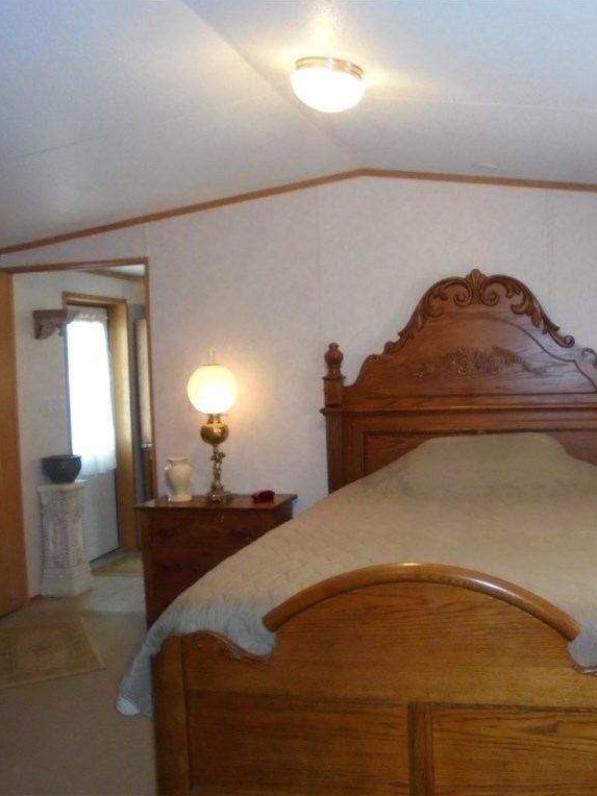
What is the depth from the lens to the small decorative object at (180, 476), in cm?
434.7
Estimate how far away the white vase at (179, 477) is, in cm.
434.7
